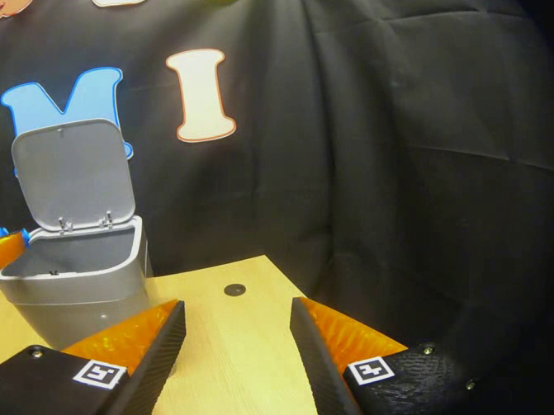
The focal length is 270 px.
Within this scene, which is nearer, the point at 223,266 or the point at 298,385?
the point at 298,385

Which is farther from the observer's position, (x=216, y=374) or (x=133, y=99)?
(x=133, y=99)

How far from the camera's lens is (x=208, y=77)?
0.63m

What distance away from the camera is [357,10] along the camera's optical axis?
55.3 cm

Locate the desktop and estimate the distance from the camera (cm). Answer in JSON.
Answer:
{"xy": [227, 384], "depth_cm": 36.4}

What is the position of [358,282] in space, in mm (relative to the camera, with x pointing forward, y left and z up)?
(858, -290, -296)

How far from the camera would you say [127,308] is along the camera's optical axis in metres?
0.26

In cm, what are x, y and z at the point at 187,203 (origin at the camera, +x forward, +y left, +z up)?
(70.5, 25.0, 1.1)

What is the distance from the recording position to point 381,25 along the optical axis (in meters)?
0.53

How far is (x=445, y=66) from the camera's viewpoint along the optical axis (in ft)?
1.50

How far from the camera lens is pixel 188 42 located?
57.4 centimetres

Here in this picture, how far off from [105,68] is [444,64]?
870 mm

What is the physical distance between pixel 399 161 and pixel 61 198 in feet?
2.57

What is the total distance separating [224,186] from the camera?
2.451ft

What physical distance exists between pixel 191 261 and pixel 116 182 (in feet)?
1.47

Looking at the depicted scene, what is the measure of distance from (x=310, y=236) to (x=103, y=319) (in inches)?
29.28

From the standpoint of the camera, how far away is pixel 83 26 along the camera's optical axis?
40.4 centimetres

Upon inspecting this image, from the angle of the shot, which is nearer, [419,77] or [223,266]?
[419,77]
